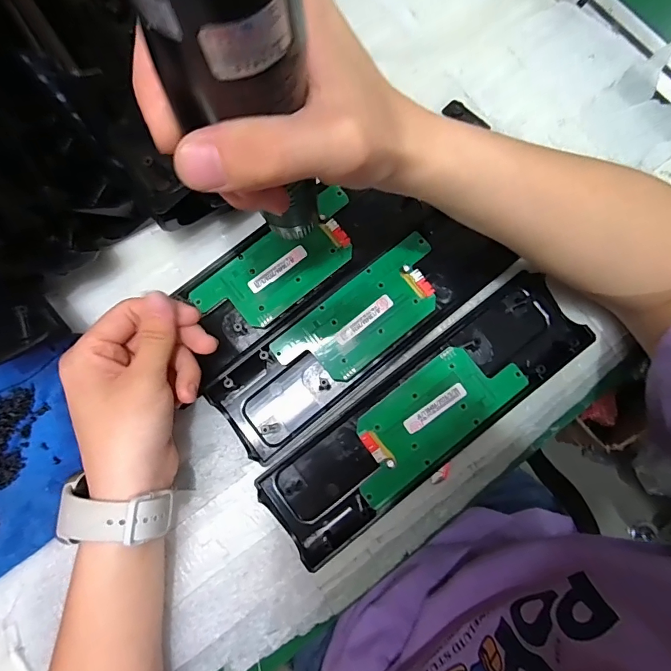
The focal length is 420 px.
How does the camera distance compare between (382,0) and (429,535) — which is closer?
(429,535)

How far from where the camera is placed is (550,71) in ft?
1.130

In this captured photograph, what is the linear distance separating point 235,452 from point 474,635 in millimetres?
195

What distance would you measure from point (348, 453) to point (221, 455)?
0.299 feet

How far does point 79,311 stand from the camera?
316 millimetres

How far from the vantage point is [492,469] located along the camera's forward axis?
0.298 metres

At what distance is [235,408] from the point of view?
30.0 centimetres

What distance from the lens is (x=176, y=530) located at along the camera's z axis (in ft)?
0.935

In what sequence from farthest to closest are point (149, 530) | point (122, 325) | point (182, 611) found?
point (182, 611) > point (122, 325) > point (149, 530)

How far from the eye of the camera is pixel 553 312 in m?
0.305

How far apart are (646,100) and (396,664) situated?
500 mm

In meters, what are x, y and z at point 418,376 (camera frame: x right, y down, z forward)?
(0.058, 0.029, 0.297)

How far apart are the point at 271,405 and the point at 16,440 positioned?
180mm

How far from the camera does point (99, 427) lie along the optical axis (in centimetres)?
22.4

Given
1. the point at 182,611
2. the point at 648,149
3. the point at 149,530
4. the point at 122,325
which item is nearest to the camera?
the point at 149,530

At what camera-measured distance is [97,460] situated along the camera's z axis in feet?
0.731

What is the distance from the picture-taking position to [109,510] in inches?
8.56

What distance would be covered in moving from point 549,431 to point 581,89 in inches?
10.83

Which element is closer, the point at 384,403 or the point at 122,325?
the point at 122,325

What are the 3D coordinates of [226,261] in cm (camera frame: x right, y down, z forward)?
(-8.1, -5.5, 31.2)

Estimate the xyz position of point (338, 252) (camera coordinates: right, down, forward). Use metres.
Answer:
(0.002, -0.062, 0.314)

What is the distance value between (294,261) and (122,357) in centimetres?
13.3

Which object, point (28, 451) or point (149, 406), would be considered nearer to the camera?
point (149, 406)
